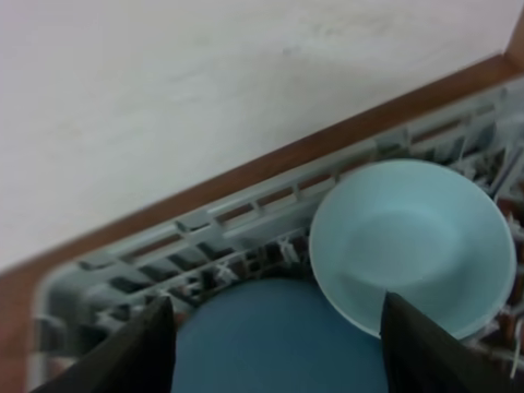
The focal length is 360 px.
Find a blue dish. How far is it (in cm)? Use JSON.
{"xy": [412, 239], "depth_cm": 25.8}
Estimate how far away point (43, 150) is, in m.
0.333
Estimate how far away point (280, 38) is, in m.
0.330
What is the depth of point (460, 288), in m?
0.236
